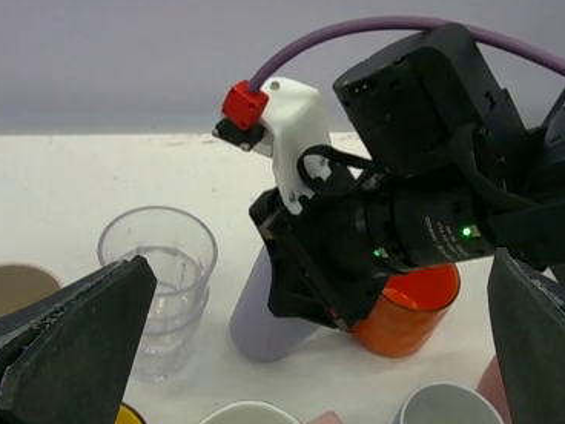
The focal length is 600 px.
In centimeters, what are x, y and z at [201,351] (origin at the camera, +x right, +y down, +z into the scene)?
(-7.0, 12.3, 54.0)

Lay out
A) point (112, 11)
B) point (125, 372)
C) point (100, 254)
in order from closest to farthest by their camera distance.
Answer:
point (125, 372) < point (100, 254) < point (112, 11)

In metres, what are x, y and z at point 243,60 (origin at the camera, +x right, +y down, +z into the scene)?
(-0.045, -0.181, 0.725)

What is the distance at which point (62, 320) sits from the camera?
0.380 ft

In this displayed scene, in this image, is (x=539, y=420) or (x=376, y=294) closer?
(x=539, y=420)

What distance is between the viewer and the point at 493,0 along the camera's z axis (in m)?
0.73

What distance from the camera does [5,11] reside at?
62.7cm

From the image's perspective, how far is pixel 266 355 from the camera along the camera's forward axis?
51.8 centimetres

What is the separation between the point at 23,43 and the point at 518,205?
57.8 centimetres

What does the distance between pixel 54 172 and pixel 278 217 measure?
1.315 ft

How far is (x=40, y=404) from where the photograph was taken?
104 millimetres

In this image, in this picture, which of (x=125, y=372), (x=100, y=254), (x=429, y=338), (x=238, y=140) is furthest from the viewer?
(x=429, y=338)

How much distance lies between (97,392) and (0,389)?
0.04 metres

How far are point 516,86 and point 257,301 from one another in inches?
23.07

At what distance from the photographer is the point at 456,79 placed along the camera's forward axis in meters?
0.26

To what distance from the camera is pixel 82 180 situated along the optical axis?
65.6 cm

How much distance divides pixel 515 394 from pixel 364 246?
8.04 inches

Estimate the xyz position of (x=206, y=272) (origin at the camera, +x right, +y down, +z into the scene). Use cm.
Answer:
(-5.3, 4.3, 43.8)

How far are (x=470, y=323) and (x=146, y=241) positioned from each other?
33.8 centimetres

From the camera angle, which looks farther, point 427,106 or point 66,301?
point 427,106

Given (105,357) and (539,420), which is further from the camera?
(105,357)

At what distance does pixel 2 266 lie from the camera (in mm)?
444

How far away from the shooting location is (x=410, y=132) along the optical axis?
10.95 inches
